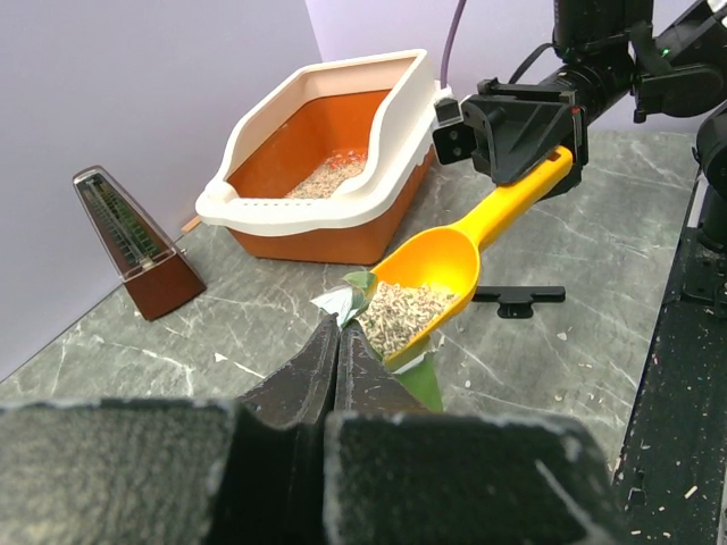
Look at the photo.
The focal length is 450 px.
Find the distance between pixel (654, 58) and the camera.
350 mm
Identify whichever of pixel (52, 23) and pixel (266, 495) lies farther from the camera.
pixel (52, 23)
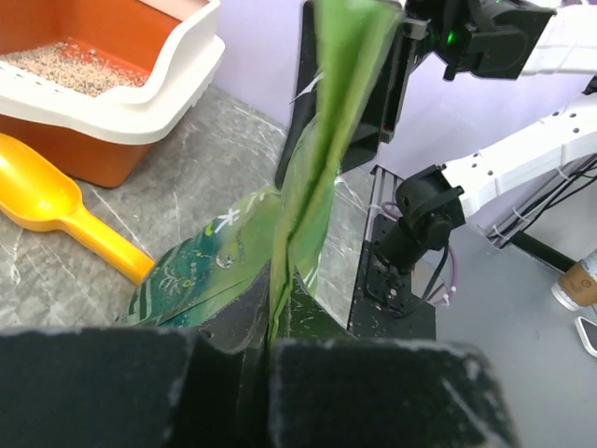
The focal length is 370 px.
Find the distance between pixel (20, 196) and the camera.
325 mm
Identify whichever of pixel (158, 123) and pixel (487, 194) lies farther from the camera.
pixel (487, 194)
